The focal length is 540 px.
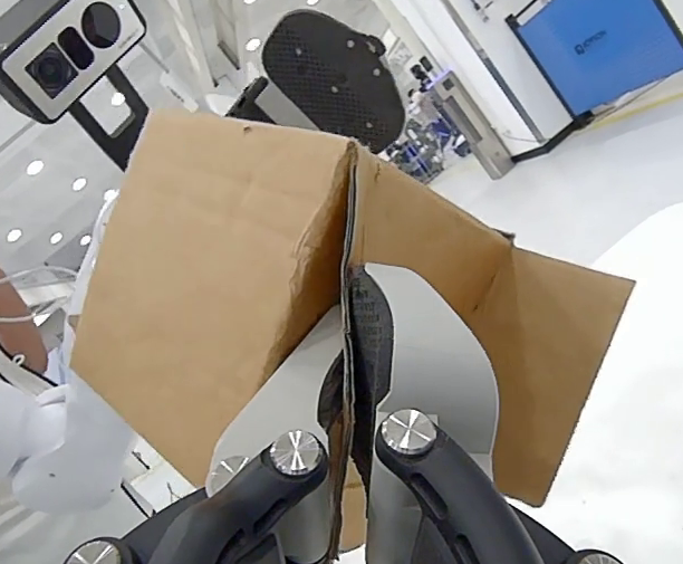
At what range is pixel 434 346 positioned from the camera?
96 mm

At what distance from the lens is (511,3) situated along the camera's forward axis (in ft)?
13.418

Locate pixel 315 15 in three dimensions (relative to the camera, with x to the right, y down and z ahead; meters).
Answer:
(-0.011, -0.091, 0.191)

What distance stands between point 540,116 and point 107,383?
4.583 m

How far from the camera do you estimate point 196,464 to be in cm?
12.3

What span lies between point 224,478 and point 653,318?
1.722ft

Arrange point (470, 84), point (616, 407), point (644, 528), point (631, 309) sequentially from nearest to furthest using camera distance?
point (644, 528)
point (616, 407)
point (631, 309)
point (470, 84)

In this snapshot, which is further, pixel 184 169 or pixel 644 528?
pixel 644 528

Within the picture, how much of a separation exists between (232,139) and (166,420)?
0.068 m

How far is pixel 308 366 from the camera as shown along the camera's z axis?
10.6 cm

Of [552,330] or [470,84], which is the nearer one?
[552,330]

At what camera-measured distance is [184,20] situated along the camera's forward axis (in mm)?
5330

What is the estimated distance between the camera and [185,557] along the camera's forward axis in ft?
0.221

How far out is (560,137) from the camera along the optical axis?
4.312m

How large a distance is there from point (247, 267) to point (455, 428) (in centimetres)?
5.8

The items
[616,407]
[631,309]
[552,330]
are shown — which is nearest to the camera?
[552,330]

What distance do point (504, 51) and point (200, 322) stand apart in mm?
4544

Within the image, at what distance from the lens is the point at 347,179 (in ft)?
0.388

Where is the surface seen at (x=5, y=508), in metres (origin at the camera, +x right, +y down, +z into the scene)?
(-0.435, 0.293, 0.689)

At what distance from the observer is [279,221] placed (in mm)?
119

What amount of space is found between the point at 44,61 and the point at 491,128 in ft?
15.428

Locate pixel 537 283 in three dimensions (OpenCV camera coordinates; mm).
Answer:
(58, 2, 164)

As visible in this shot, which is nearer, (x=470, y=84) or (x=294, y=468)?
(x=294, y=468)
